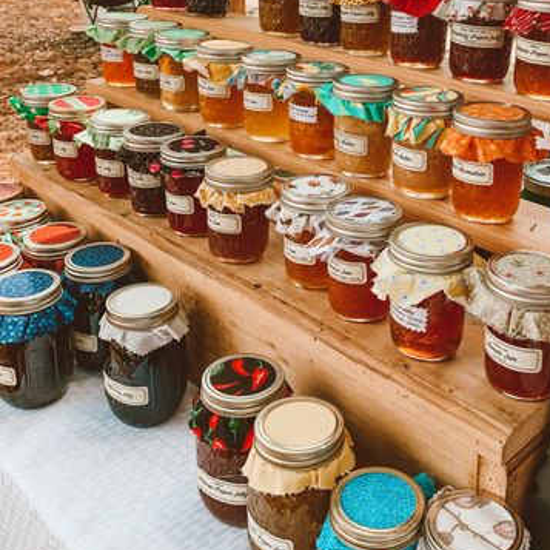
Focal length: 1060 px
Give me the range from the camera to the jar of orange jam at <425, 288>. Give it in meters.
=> 0.816 meters
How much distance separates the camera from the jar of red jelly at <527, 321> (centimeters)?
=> 77.6 centimeters
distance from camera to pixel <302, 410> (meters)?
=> 0.842 meters
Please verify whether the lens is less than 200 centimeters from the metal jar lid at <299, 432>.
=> yes
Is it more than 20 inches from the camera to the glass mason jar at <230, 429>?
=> yes
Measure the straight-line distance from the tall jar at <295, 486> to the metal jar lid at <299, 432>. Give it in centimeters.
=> 4.3 centimeters
